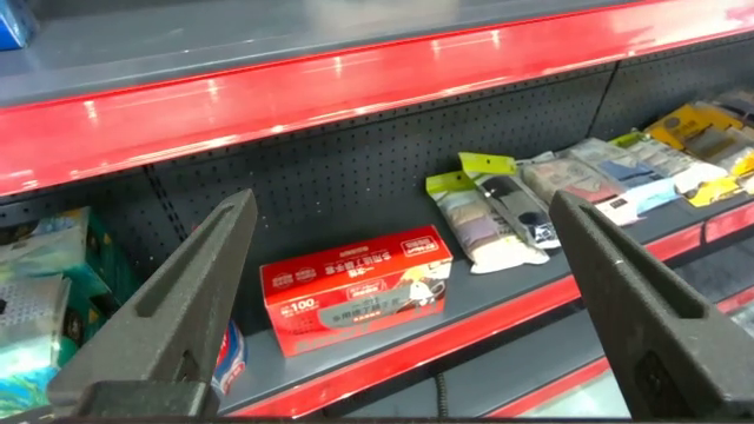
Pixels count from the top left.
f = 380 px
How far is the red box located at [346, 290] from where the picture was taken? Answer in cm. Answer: 47.1
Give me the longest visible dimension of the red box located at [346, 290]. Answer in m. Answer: 0.235
